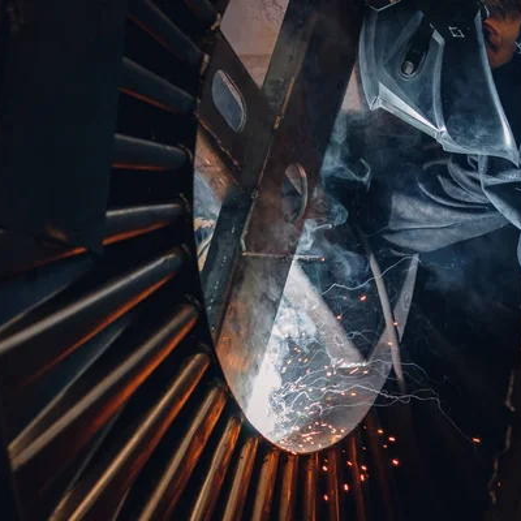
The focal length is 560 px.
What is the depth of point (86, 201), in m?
0.83
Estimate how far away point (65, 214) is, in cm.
80.8
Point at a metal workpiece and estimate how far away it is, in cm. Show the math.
Location: (91, 404)
Edge pixels: (16, 477), (193, 308)
Span in pixels = √((193 − 16)² + (477 − 308)²) = 245 px
Physical span ≈ 38.0 cm
Depth = focal length × physical span ÷ span in pixels = 560 × 38.0 ÷ 245 = 86.9 cm
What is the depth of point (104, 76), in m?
0.84
